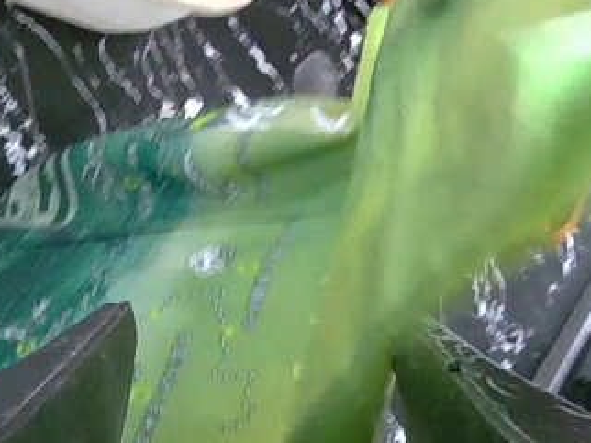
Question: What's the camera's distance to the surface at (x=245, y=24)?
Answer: 475 millimetres.

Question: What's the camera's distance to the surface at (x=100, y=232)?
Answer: 231 millimetres.

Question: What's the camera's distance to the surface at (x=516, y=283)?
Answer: 624 millimetres.

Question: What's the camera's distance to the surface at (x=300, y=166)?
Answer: 203 millimetres.

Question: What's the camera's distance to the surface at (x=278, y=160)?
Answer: 207 millimetres.

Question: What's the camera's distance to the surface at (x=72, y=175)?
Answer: 256 millimetres.

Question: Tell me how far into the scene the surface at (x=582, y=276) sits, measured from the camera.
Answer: 726 millimetres.

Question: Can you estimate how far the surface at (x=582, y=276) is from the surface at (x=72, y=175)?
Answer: 602 millimetres.

